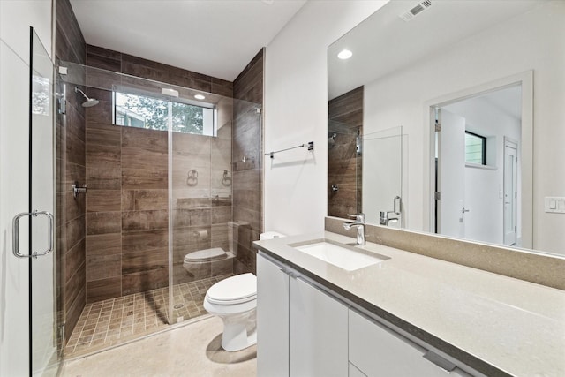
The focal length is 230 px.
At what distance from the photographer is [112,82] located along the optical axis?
2.12 m

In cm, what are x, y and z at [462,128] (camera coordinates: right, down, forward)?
(80, -27, 102)

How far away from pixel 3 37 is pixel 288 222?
76.5 inches

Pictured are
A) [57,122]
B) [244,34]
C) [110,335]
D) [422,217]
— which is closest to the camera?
[422,217]

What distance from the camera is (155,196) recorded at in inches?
107

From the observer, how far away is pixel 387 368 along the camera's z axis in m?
0.60

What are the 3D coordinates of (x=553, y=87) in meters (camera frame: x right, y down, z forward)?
(0.90, -0.33, 0.75)

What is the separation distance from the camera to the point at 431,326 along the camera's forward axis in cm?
53

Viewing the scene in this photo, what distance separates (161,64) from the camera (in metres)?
2.75

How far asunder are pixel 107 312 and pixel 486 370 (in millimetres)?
2919

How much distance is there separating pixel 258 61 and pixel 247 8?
2.18 ft

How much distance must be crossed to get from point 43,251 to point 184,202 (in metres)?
1.06

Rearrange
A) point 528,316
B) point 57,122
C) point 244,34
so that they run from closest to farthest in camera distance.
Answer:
point 528,316 → point 57,122 → point 244,34

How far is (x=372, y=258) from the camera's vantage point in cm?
112

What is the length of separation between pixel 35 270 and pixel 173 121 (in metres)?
1.51

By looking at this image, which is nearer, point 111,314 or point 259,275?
point 259,275

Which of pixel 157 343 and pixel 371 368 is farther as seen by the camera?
pixel 157 343

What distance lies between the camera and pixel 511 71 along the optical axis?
2.71 ft

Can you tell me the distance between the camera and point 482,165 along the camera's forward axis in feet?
3.14

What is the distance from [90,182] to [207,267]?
5.01 feet

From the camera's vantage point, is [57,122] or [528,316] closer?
[528,316]

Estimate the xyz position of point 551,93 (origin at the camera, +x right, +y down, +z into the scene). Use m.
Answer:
(0.89, -0.32, 0.76)

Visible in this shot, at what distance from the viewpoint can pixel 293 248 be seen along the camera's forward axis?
3.92 feet
